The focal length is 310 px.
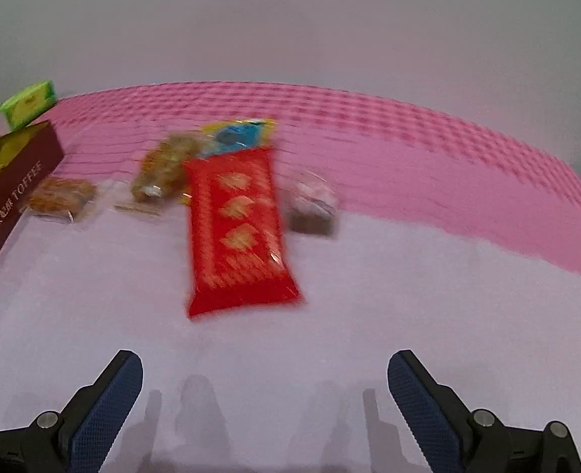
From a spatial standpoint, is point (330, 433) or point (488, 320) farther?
point (488, 320)

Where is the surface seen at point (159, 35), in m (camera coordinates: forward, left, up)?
(0.417, 0.211, 0.351)

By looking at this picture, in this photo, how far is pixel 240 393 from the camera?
0.132 meters

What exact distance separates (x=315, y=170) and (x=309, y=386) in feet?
0.600

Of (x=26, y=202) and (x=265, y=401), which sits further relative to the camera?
(x=26, y=202)

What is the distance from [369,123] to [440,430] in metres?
0.345

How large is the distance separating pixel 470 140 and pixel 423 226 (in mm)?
226

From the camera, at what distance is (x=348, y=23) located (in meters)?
0.366

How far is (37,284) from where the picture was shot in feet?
0.549

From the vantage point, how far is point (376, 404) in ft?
0.426

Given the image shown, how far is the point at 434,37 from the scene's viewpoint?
34.5cm

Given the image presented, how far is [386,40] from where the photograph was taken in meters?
0.370

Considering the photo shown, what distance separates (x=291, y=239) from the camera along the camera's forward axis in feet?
0.671

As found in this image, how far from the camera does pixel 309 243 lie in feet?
0.668

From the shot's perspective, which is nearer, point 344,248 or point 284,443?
point 284,443

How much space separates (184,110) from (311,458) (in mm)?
398

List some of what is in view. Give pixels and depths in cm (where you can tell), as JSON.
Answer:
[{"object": "tin", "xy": [0, 211]}, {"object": "red packet", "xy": [236, 226], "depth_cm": 17.5}]

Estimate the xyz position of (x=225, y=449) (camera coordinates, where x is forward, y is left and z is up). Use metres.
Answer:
(0.112, 0.027, -0.093)
